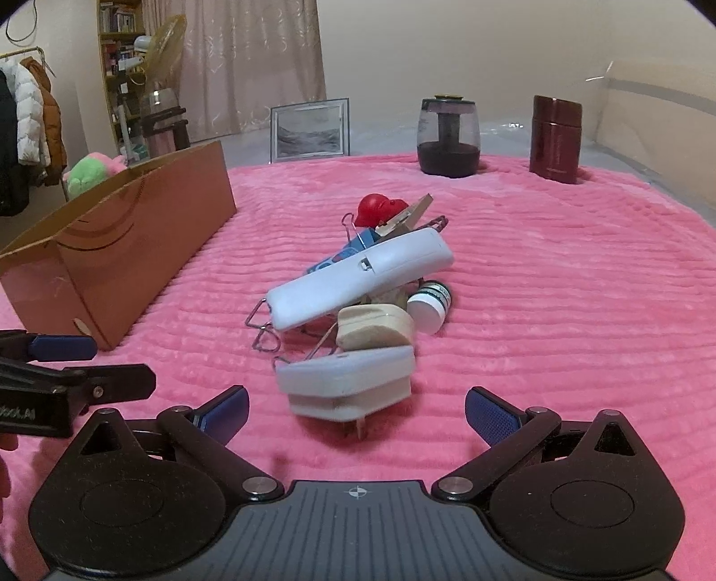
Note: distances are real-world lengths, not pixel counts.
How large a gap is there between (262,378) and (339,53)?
1.345 meters

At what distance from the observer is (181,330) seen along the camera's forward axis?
27.8 centimetres

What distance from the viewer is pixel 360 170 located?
61.1 cm

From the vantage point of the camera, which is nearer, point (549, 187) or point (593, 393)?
point (593, 393)

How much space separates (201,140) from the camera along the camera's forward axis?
6.490 ft

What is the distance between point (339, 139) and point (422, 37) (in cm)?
73.8

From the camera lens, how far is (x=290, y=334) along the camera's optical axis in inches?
10.45

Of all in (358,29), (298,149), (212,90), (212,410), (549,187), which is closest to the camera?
(212,410)

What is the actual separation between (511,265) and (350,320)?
193mm

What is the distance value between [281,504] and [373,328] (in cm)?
15.9

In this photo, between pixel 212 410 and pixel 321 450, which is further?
pixel 321 450

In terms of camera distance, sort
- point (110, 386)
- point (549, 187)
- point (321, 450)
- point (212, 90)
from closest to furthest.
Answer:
point (110, 386) < point (321, 450) < point (549, 187) < point (212, 90)

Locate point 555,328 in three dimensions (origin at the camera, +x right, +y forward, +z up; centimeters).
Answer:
(16.3, 23.7, -1.7)

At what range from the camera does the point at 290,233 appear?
409mm

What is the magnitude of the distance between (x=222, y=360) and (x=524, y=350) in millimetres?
229

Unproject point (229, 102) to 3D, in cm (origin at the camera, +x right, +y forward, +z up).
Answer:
(-82.5, 180.7, 135.7)

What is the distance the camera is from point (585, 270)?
29.8 centimetres

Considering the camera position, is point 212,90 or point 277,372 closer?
point 277,372

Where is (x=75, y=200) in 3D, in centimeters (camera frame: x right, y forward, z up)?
(-43.2, 36.6, 16.7)

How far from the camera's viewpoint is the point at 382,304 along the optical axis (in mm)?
218

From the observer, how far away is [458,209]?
1.380 feet

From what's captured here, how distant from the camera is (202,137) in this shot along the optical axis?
196.4cm

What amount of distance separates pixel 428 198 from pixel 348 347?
0.198 meters
